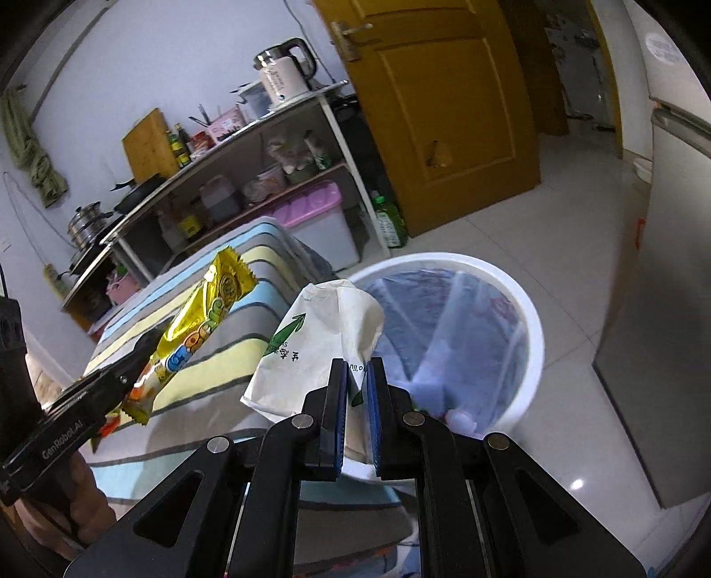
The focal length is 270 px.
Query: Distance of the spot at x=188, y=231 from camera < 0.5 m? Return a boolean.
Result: false
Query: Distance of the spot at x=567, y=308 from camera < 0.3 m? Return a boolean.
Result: false
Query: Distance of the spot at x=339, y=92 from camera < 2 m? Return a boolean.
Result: true
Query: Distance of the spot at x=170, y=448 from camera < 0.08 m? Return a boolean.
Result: false
